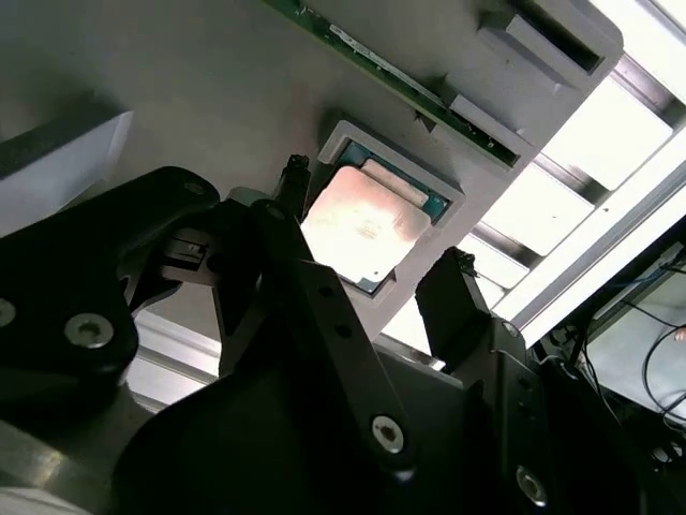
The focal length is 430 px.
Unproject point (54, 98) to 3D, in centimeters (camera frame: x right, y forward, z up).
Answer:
(-10.8, 15.8, 5.9)

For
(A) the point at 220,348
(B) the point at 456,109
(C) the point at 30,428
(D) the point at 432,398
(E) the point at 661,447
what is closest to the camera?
(C) the point at 30,428

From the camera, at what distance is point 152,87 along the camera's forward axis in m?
0.15

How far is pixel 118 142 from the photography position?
0.16 m

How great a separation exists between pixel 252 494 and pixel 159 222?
0.186ft

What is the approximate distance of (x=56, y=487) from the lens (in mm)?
51

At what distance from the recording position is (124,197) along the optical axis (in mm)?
90

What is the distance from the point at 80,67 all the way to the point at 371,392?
158mm

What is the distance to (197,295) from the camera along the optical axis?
0.681 feet

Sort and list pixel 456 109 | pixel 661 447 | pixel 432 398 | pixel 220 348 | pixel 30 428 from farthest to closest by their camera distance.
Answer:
pixel 661 447 > pixel 220 348 > pixel 456 109 > pixel 432 398 > pixel 30 428

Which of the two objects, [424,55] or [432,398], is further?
[424,55]

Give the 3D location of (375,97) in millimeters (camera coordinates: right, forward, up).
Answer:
(13, 156, 58)

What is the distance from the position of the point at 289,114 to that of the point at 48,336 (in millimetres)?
122

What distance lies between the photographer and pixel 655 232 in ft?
0.63

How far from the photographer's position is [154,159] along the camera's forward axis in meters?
0.17

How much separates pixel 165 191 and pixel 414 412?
2.82 inches

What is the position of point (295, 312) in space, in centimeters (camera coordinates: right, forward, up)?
(-0.9, 8.2, -1.1)

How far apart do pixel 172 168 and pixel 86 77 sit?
3.25 inches

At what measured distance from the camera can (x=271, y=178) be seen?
17.4 centimetres

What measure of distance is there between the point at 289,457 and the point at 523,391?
0.176ft

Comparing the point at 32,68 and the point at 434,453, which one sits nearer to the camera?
the point at 434,453

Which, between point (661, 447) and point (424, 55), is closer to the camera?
point (424, 55)

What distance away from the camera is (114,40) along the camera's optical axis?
147 millimetres
